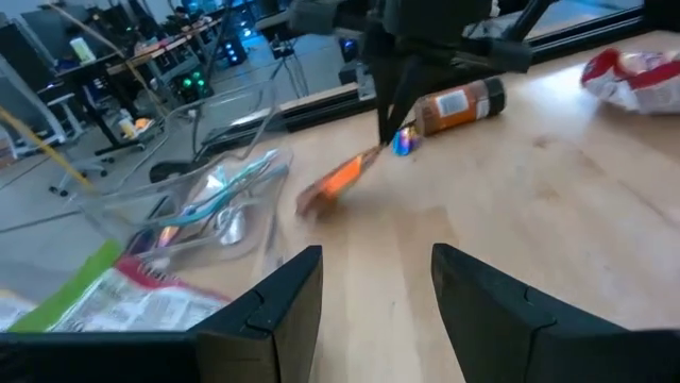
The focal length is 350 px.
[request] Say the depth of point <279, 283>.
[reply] It's 7.7 centimeters away.
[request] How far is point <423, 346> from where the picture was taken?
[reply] The depth is 21.8 centimeters.
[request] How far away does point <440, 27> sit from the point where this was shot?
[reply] 21.2 centimeters or so.
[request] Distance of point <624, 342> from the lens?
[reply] Its depth is about 4.1 centimeters.
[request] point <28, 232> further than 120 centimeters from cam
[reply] Yes.
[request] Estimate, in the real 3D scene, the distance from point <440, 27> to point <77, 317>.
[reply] Somewhere around 25.2 centimeters.
